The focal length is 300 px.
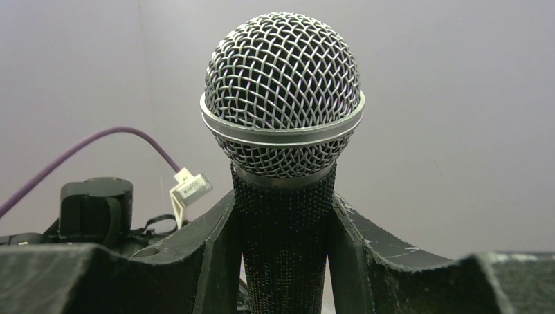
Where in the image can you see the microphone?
(283, 93)

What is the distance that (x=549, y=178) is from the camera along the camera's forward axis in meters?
0.390

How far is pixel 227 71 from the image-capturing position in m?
0.082

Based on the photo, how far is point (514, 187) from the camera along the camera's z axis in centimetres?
41.7

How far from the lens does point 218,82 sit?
0.084 m

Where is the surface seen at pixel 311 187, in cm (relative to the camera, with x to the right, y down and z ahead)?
(1.1, 1.0, 9.7)

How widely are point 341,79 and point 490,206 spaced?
1.591ft

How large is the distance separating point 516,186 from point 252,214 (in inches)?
18.48

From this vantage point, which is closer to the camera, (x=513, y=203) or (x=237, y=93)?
(x=237, y=93)

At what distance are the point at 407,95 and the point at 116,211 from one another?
429 millimetres

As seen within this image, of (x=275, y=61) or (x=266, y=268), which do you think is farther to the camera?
(x=266, y=268)

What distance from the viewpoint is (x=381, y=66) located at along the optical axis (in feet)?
1.562

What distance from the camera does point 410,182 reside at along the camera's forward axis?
1.651 feet

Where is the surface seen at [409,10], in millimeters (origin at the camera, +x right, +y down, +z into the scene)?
(193, -214, 431)

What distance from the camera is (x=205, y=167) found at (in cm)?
81.4

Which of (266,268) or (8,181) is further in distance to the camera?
(8,181)

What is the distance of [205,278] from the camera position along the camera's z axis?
74 mm

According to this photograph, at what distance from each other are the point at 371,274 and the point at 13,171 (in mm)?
821
